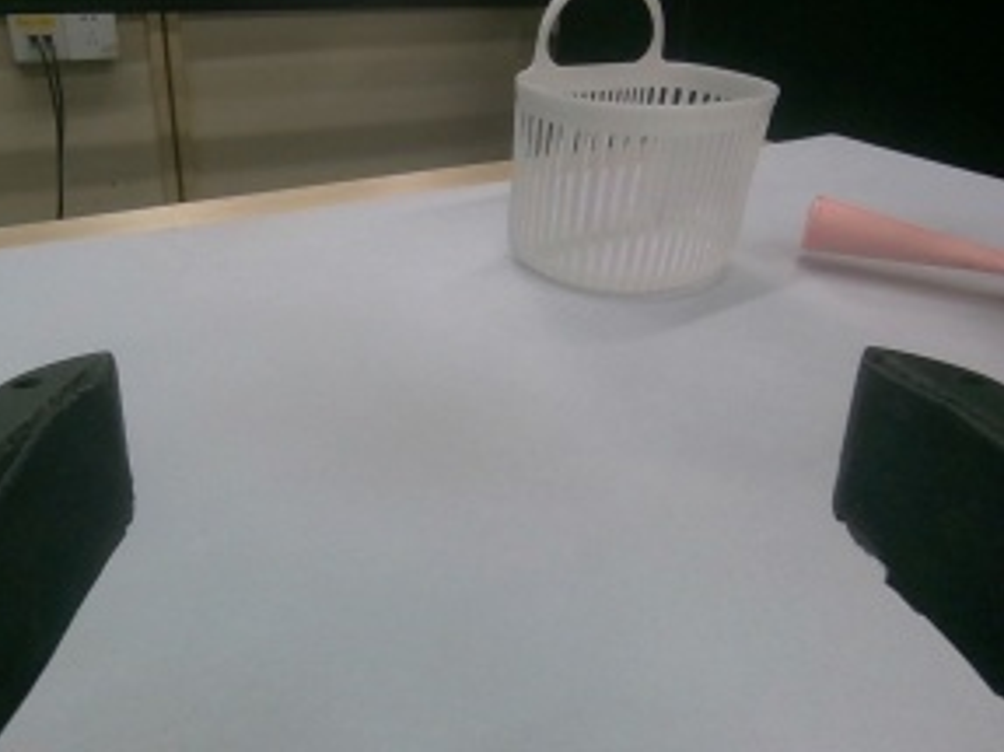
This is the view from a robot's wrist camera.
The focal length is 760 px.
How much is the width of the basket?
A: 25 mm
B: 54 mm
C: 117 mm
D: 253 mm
C

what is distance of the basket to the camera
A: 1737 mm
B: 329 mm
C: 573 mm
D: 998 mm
B

